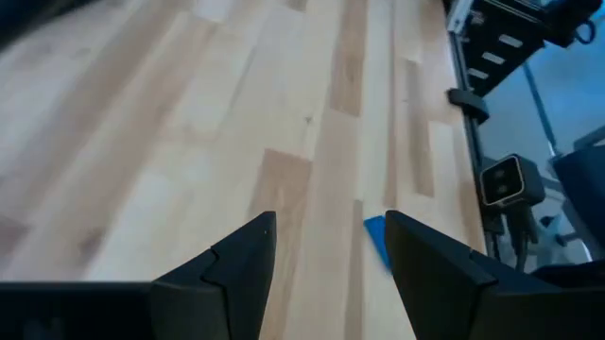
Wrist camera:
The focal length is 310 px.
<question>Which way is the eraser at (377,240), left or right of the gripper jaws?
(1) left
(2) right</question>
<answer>(2) right</answer>
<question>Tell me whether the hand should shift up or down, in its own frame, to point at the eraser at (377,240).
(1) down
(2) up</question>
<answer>(1) down</answer>
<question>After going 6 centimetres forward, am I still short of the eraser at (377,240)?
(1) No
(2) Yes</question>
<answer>(2) Yes</answer>
